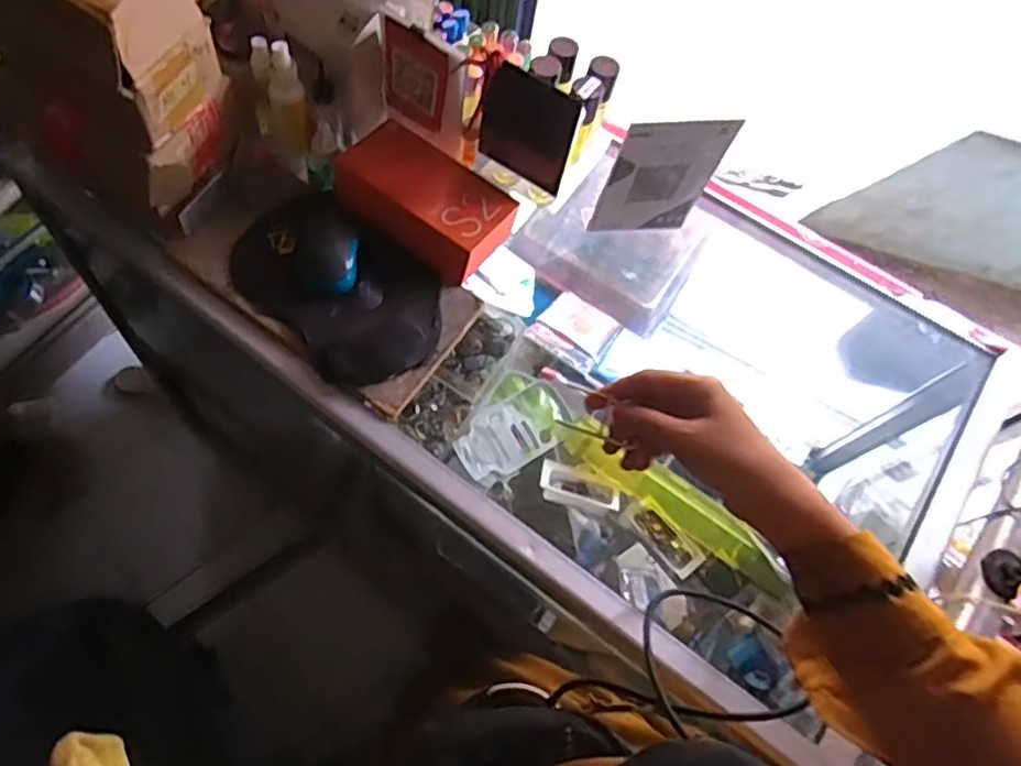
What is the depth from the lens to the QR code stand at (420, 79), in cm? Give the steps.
Edges: (385, 16), (460, 157)
Real size parallel to the image plane ≈ 15.5 cm
Size in the image = √((460 − 385)² + (157 − 16)²) = 160 px
Focal length ≈ 690 px
Distance = focal length × real size / size in the image = 690 × 15.5 / 160 = 66.8 cm
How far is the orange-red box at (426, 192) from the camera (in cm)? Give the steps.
Edges: (354, 144), (494, 252)
Real size parallel to the image plane ≈ 17.8 cm
Size in the image = √((494 − 354)² + (252 − 144)²) = 177 px
Distance = focal length × real size / size in the image = 690 × 17.8 / 177 = 69.4 cm
